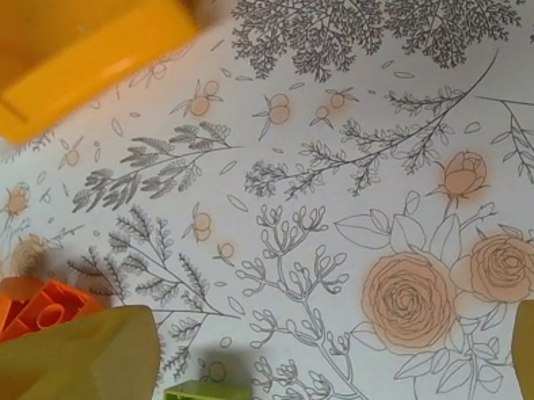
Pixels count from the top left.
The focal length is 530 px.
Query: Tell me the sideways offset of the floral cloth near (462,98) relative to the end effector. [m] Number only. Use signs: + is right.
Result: 0.057
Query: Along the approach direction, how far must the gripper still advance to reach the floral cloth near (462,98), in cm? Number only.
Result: 14.0
